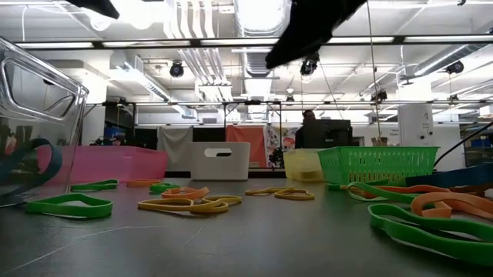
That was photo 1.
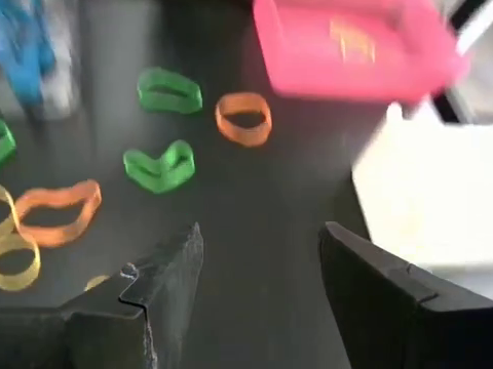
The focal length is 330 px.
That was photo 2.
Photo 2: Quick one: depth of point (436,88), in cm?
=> 44.8 centimetres
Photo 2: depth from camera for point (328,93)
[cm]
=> 42.6 centimetres
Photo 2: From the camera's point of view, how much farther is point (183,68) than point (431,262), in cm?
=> 7.1 centimetres
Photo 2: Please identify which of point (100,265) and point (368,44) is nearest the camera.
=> Point (100,265)
